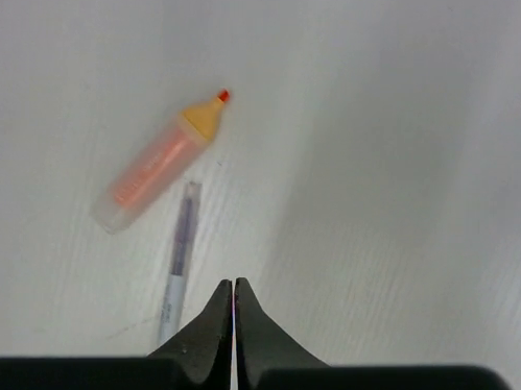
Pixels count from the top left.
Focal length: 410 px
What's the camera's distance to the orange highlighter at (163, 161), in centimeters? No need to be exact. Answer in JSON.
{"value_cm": 22}

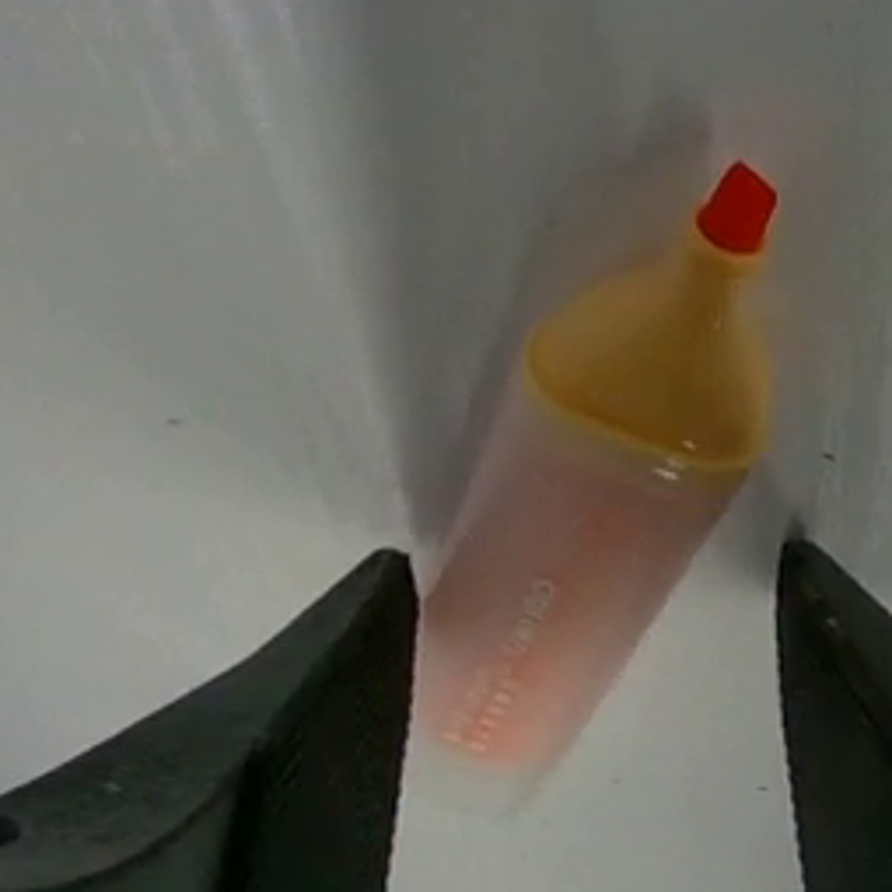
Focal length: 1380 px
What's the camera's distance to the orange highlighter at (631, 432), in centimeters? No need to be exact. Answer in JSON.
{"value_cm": 12}

